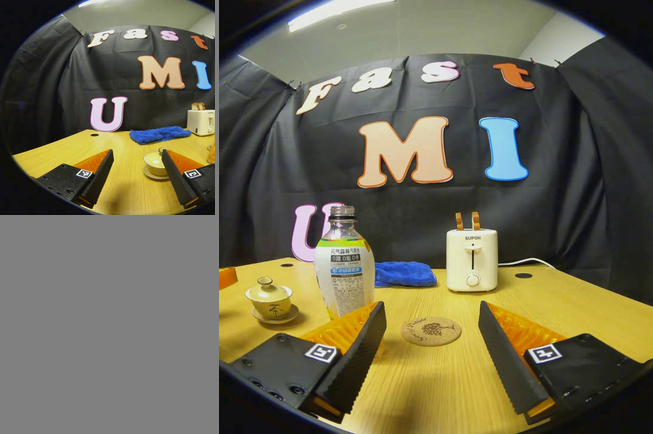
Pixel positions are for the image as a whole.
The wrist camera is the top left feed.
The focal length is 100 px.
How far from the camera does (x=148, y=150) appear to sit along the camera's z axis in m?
0.283

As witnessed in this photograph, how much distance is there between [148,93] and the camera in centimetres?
60.9

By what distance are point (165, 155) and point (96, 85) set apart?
70.9 cm

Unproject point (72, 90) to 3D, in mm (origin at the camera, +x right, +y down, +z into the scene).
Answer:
(-284, -142, 712)

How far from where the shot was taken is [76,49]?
72.7 centimetres

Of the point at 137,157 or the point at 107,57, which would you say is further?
the point at 107,57

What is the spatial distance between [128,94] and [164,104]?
266mm

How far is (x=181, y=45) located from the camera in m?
0.500

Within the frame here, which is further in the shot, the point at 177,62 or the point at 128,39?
the point at 128,39

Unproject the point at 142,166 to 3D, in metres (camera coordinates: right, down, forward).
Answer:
(0.076, 0.172, 0.190)

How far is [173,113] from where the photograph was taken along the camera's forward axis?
546 millimetres

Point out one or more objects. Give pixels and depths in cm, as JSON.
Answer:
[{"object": "blue cloth", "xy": [160, 134], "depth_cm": 36.6}, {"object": "cream lidded teacup", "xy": [153, 161], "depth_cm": 13.6}]

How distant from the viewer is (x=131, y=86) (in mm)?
652

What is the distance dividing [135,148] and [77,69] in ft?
2.529

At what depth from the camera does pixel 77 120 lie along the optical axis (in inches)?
27.99

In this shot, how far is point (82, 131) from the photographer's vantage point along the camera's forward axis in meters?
0.704

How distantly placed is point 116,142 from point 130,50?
782 millimetres

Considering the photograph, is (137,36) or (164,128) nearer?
(164,128)
